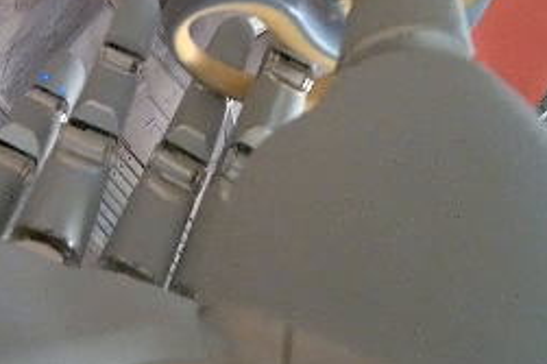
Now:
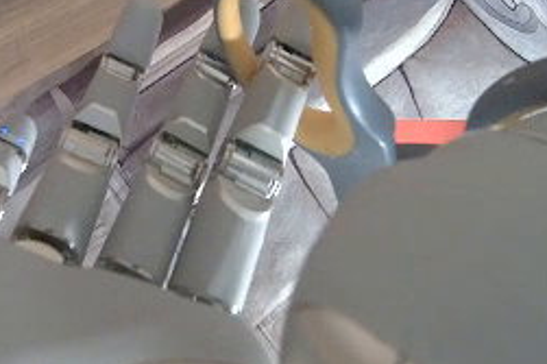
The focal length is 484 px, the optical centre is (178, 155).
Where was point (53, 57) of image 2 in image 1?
out of view
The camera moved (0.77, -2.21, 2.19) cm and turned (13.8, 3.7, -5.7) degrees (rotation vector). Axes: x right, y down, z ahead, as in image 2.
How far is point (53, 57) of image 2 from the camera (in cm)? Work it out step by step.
In image 1: out of view, so can't triangulate
Depth: about 53.5 cm
